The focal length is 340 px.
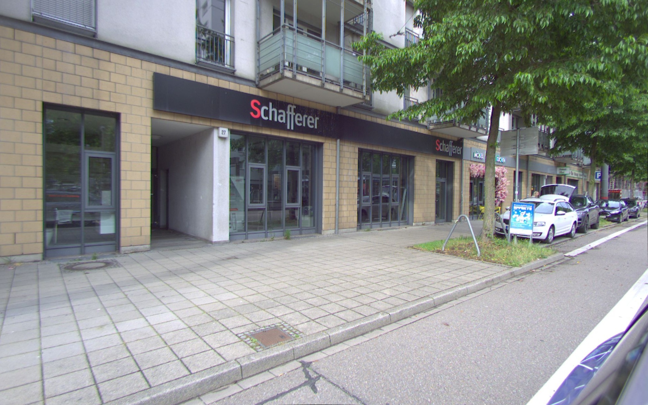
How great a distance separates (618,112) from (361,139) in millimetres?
15565

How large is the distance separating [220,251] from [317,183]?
446 cm

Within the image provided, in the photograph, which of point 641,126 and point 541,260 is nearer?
point 541,260

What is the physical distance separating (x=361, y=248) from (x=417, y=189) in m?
7.01

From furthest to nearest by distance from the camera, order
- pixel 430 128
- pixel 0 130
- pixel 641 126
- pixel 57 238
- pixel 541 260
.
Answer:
pixel 641 126 → pixel 430 128 → pixel 57 238 → pixel 541 260 → pixel 0 130

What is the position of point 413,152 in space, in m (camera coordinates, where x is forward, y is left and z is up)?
(14.33, -4.01, 1.88)

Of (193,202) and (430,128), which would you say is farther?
(430,128)

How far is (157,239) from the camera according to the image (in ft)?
31.0

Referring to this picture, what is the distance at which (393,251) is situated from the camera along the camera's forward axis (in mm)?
8216

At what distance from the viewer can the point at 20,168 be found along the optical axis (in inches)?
245

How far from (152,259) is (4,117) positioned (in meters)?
3.56

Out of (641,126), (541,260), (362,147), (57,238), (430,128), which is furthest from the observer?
(641,126)

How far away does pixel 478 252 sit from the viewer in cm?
811

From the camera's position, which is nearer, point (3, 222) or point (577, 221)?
point (3, 222)

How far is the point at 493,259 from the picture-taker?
24.8ft

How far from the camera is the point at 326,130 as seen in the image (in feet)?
35.6

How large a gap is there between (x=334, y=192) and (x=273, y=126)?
3.12m

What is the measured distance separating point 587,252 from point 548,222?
1.75 meters

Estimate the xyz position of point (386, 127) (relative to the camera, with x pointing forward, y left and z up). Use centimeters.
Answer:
(1287, -258, 262)

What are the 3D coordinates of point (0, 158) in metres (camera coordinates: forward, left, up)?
(6.06, 5.78, 0.69)

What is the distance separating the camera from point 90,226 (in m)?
8.73

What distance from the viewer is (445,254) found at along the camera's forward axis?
804 centimetres

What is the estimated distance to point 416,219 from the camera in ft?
48.0
